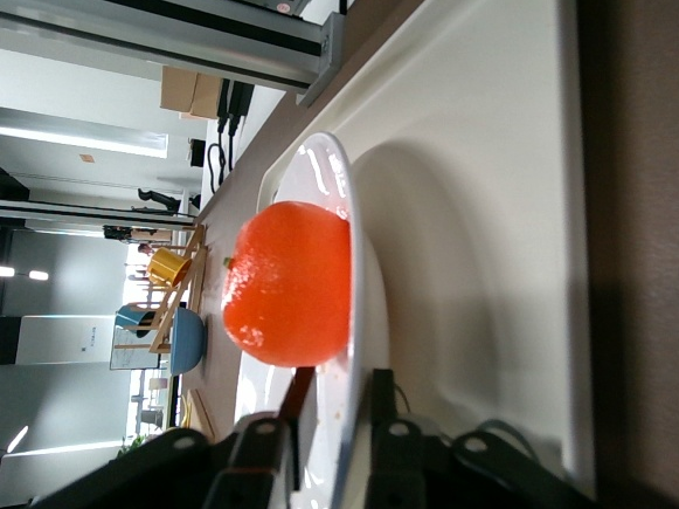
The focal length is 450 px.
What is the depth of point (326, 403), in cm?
19.7
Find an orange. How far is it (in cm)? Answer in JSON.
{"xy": [286, 288], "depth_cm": 15.7}
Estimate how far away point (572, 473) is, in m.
0.105
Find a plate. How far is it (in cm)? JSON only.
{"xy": [316, 177], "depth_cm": 22.0}
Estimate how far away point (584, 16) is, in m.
0.124
